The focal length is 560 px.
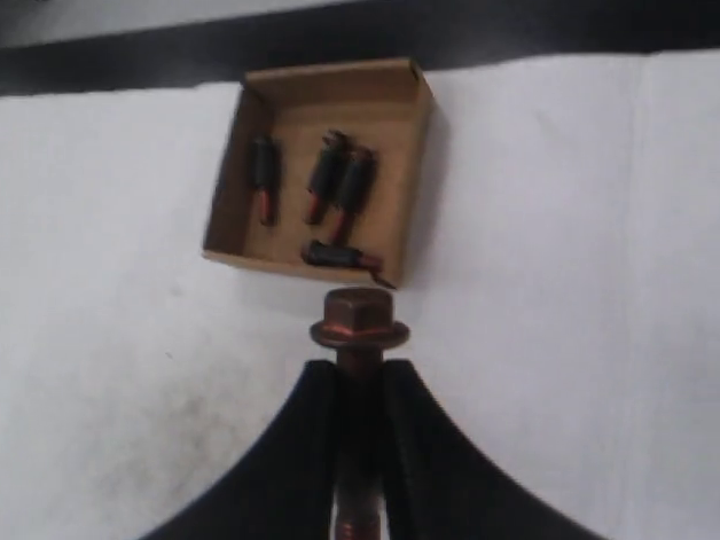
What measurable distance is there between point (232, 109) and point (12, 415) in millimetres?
357

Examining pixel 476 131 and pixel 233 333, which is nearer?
pixel 476 131

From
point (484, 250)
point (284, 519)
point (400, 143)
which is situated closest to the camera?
point (284, 519)

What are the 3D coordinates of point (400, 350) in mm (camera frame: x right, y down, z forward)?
(28, 55, 386)

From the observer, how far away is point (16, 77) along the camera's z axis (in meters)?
0.70

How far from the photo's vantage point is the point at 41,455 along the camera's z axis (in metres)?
0.51

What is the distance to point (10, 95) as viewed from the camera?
0.70 metres

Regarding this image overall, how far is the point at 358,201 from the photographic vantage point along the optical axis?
0.42m

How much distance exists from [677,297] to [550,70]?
173 mm

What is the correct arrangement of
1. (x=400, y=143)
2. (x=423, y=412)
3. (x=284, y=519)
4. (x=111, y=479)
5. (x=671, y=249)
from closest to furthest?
(x=284, y=519) < (x=423, y=412) < (x=671, y=249) < (x=400, y=143) < (x=111, y=479)

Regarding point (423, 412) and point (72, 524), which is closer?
point (423, 412)

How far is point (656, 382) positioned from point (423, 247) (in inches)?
6.44

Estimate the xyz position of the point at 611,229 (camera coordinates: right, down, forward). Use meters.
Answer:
(0.154, -0.025, 0.345)

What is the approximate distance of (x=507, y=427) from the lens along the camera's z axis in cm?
34.4

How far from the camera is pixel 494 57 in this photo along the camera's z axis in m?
0.41

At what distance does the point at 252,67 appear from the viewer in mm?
524

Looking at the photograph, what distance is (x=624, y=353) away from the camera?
0.33 metres

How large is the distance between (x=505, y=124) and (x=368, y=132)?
0.355 feet

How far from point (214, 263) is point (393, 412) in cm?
40.8

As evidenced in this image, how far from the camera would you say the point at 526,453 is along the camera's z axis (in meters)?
0.34

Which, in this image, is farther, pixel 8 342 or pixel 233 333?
pixel 8 342

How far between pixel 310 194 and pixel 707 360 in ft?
0.96

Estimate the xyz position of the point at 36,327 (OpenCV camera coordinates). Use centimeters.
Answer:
(-31.9, 5.6, 56.1)
